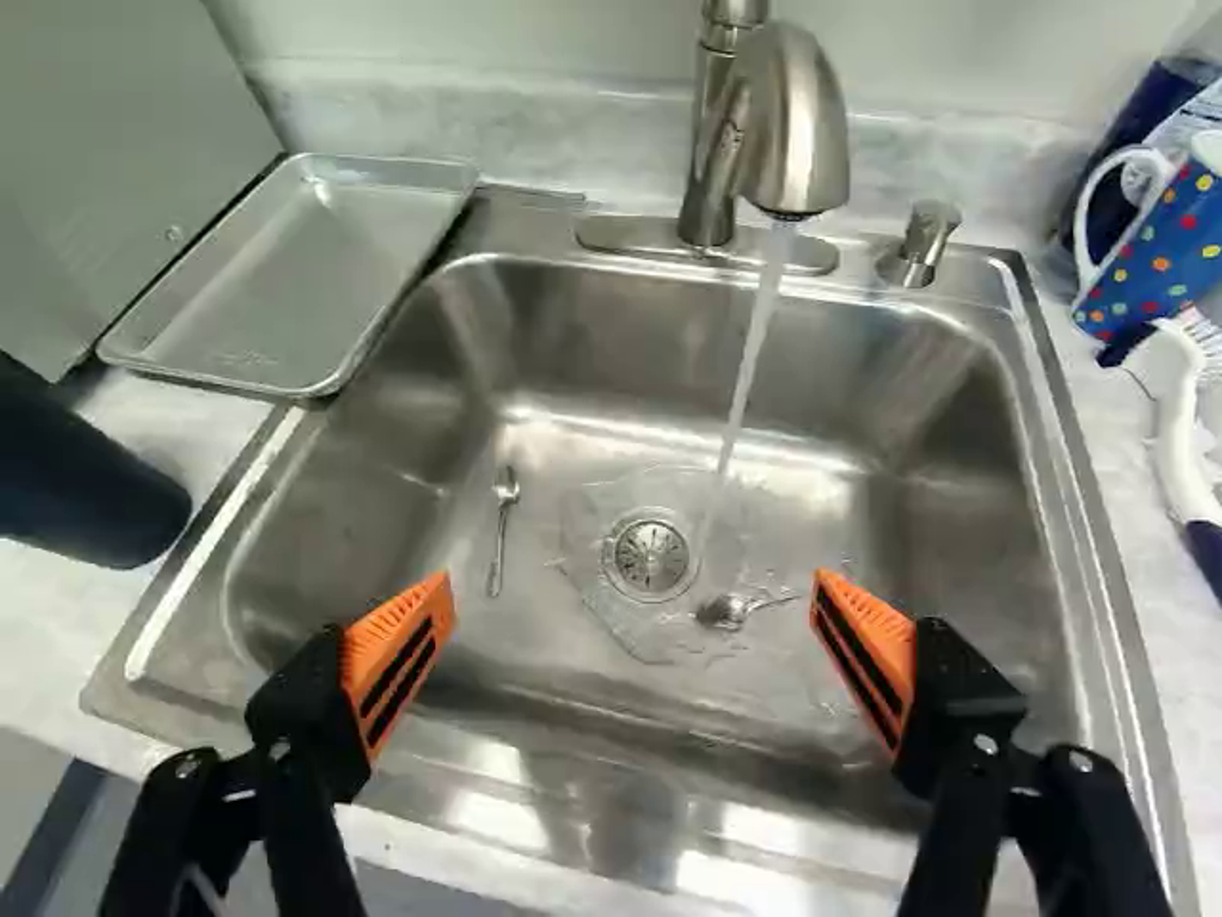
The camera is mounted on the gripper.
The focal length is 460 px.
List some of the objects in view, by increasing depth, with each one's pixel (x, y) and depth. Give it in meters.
1. silver faucet: [772, 128]; 0.203 m
2. metal baking tray: [287, 295]; 0.435 m
3. metal spoon: [728, 610]; 0.493 m
4. metal sink drain: [646, 554]; 0.529 m
5. metal spoon: [506, 490]; 0.553 m
6. stainless steel sink: [537, 394]; 0.582 m

